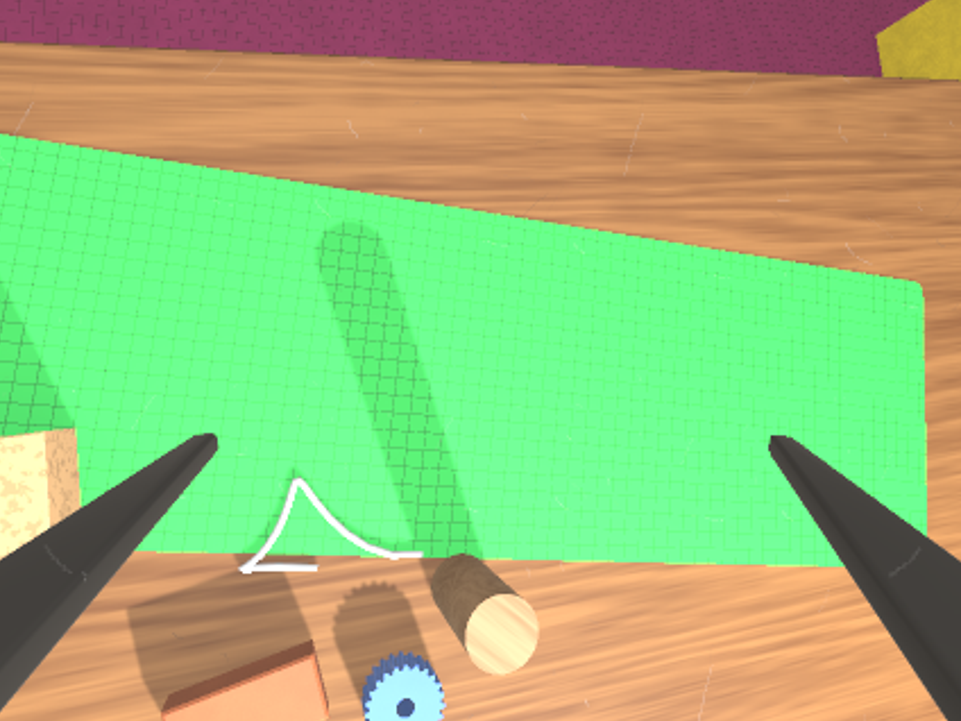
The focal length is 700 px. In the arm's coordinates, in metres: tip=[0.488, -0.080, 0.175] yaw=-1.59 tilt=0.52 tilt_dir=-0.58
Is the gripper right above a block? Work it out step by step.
Block: at (252, 699)
Where the gripper would land: (369, 416)
Error right in the image: about -0.051 m
Error up in the image: about -0.133 m
Image right, in the arm's axes = (cos(yaw), sin(yaw)) = (cos(-1.59), sin(-1.59)) = (-0.019, -1.000)
Image up, in the arm's axes = (-sin(yaw), cos(yaw)) = (1.000, -0.019)
Move = error right * image right + error up * image up = -0.051 * (-0.019, -1.000) + (-0.133) * (1.000, -0.019) = (-0.132, 0.054) m
New position = tip + move = (0.488, -0.080) + (-0.132, 0.054) = (0.356, -0.026) m
Length of the move = sqrt((-0.132)^2 + 0.054^2) = 0.143 m
Lined up (within 0.02 m)? 0.143 >= 0.02, so no
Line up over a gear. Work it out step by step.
Gear: at (395, 685)
Where the gripper would land: (369, 416)
Error right in the image: about 0.016 m
Error up in the image: about -0.135 m
Image right, in the arm's axes = (cos(yaw), sin(yaw)) = (cos(-1.59), sin(-1.59)) = (-0.019, -1.000)
Image up, in the arm's axes = (-sin(yaw), cos(yaw)) = (1.000, -0.019)
Move = error right * image right + error up * image up = 0.016 * (-0.019, -1.000) + (-0.135) * (1.000, -0.019) = (-0.135, -0.013) m
New position = tip + move = (0.488, -0.080) + (-0.135, -0.013) = (0.353, -0.093) m
Length of the move = sqrt((-0.135)^2 + (-0.013)^2) = 0.136 m
Already lined up (within 0.02 m)? 0.136 >= 0.02, so no
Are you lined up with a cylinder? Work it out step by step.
Cylinder: at (486, 615)
Where the gripper would land: (369, 416)
Error right in the image: about 0.046 m
Error up in the image: about -0.085 m
Image right, in the arm's axes = (cos(yaw), sin(yaw)) = (cos(-1.59), sin(-1.59)) = (-0.019, -1.000)
Image up, in the arm's axes = (-sin(yaw), cos(yaw)) = (1.000, -0.019)
Move = error right * image right + error up * image up = 0.046 * (-0.019, -1.000) + (-0.085) * (1.000, -0.019) = (-0.086, -0.044) m
New position = tip + move = (0.488, -0.080) + (-0.086, -0.044) = (0.402, -0.124) m
Length of the move = sqrt((-0.086)^2 + (-0.044)^2) = 0.097 m
Lined up (within 0.02 m)? 0.097 >= 0.02, so no
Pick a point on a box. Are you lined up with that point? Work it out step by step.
Box: at (3, 497)
Where the gripper would land: (369, 416)
Error right in the image: about -0.155 m
Error up in the image: about -0.033 m
Image right, in the arm's axes = (cos(yaw), sin(yaw)) = (cos(-1.59), sin(-1.59)) = (-0.019, -1.000)
Image up, in the arm's axes = (-sin(yaw), cos(yaw)) = (1.000, -0.019)
Move = error right * image right + error up * image up = -0.155 * (-0.019, -1.000) + (-0.033) * (1.000, -0.019) = (-0.030, 0.156) m
New position = tip + move = (0.488, -0.080) + (-0.030, 0.156) = (0.458, 0.076) m
Length of the move = sqrt((-0.030)^2 + 0.156^2) = 0.159 m
Lined up (within 0.02 m)? 0.159 >= 0.02, so no
